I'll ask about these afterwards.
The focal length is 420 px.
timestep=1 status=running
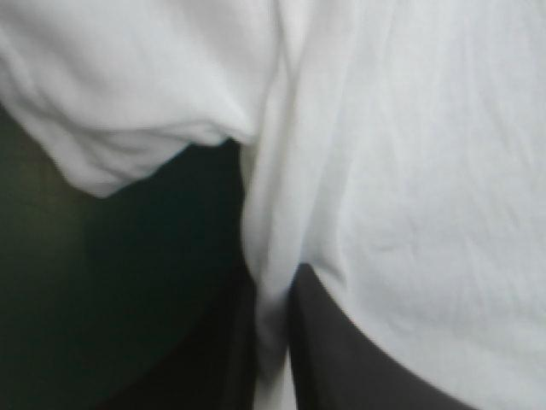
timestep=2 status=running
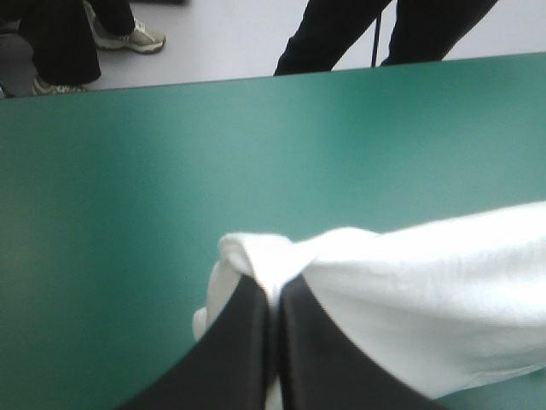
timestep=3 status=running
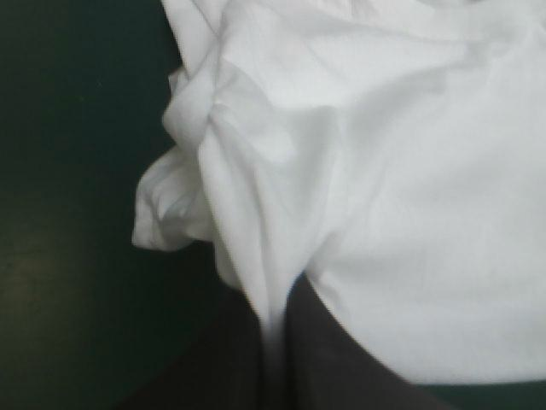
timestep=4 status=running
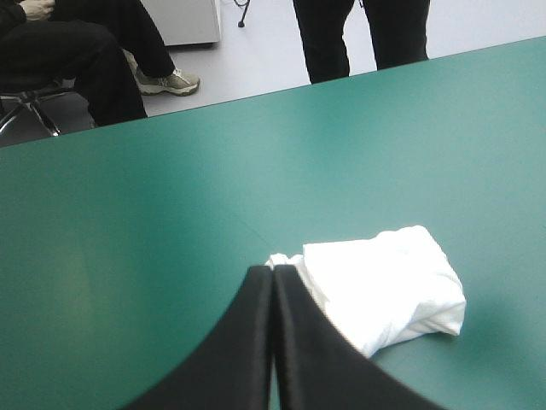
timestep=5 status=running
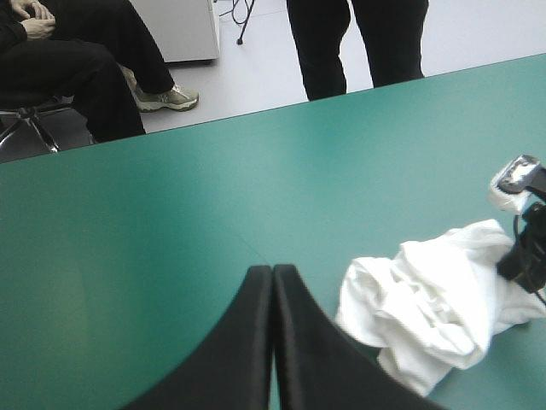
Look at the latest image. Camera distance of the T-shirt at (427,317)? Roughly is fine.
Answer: 40 cm
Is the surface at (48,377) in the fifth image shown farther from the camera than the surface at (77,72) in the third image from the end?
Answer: yes
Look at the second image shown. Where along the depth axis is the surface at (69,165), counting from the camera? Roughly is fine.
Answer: 54 cm
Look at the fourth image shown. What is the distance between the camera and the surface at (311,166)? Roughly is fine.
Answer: 64 cm
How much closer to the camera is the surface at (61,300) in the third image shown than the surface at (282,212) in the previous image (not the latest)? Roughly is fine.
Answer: 36 cm
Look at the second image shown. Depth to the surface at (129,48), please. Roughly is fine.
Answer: 176 cm
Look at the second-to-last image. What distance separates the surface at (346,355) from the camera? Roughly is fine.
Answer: 7 cm
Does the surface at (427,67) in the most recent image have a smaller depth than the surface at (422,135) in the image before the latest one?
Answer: no
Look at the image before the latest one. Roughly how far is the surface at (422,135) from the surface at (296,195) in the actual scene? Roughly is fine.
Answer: 23 cm
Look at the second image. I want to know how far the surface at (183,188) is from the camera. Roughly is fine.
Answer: 54 cm
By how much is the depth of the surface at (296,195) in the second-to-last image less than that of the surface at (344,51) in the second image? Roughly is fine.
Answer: 67 cm
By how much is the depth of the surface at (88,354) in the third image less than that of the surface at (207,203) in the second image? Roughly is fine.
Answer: 30 cm
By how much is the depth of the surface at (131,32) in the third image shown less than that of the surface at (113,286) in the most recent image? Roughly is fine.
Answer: 30 cm
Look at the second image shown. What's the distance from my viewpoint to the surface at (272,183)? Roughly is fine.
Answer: 56 cm
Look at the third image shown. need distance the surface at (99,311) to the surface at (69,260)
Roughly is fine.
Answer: 3 cm
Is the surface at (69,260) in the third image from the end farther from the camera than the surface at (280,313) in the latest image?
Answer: yes
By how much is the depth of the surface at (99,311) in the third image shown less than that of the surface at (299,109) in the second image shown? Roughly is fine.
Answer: 40 cm
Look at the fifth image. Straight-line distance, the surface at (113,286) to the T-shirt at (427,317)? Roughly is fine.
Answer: 38 cm
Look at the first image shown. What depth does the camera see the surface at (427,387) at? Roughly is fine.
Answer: 6 cm
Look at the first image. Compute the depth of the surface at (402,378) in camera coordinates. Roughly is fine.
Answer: 7 cm
